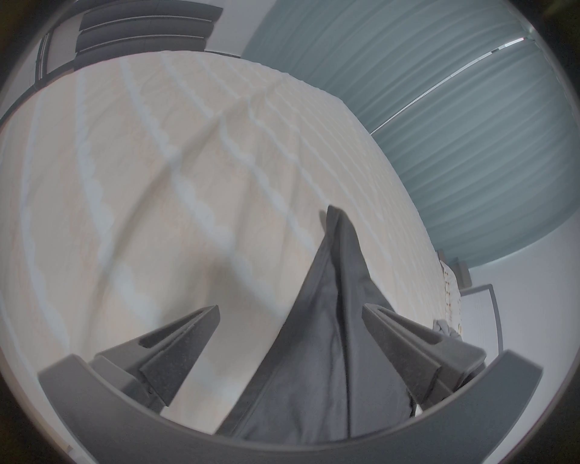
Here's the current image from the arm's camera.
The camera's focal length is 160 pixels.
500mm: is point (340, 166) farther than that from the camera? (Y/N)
N
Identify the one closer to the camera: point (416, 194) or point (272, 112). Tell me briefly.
Point (272, 112) is closest.
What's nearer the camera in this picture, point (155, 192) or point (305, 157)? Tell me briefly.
The nearer one is point (155, 192).
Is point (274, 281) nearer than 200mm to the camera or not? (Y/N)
Y
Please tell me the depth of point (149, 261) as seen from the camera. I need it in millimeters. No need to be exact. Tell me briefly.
82mm, roughly.
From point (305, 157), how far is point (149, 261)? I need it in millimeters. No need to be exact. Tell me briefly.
About 236mm.
